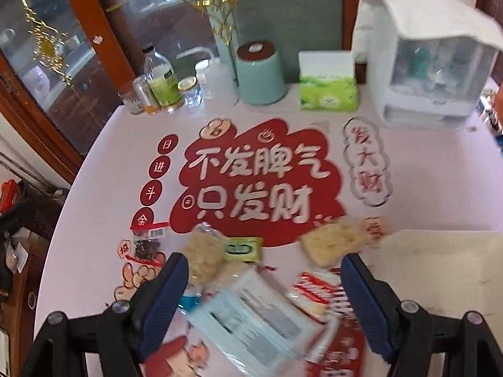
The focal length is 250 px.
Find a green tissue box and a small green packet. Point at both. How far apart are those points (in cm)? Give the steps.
Green tissue box: at (326, 84), depth ≈ 49.6 cm
Small green packet: at (241, 247), depth ≈ 38.0 cm
Difference across the image ≈ 36.2 cm
Depth difference = 49.6 − 38.0 = 11.6 cm
Straight-line distance = √(difference across the image² + depth difference²) = √(36.2² + 11.6²) = 38.0 cm
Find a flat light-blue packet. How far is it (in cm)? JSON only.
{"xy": [255, 321], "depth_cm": 30.1}
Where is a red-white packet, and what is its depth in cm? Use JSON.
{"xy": [314, 288], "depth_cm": 33.7}
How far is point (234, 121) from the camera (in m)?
0.562
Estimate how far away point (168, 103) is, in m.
0.603
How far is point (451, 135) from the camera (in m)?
0.459
